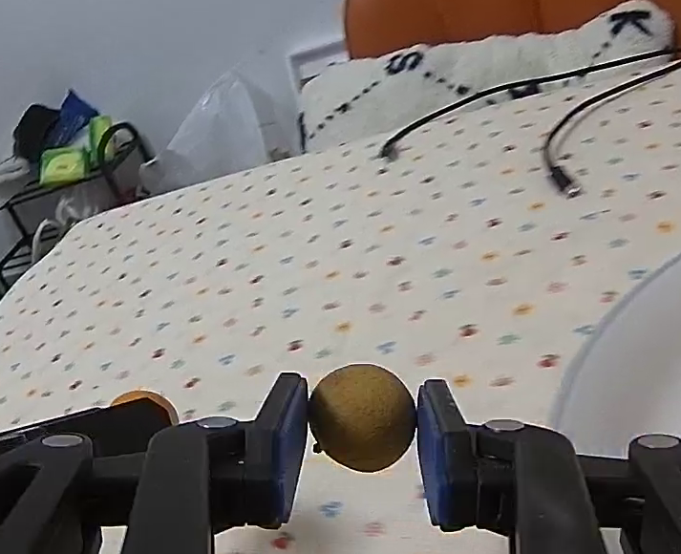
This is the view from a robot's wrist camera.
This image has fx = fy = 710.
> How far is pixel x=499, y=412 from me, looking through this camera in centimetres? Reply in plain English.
Looks like 26.2 centimetres.
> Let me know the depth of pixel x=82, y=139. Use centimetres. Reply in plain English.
Roughly 185.5 centimetres from the viewpoint.
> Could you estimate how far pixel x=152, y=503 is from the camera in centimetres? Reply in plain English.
It's 7.7 centimetres away.
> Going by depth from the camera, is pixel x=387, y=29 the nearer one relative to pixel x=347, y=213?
no
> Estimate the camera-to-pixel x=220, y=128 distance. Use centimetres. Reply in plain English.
It's roughly 162.1 centimetres from the lens.
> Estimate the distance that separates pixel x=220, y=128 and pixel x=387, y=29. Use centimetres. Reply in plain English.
About 84.1 centimetres, straight-line.
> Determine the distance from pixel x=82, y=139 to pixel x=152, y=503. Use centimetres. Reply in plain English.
194.8 centimetres or so.
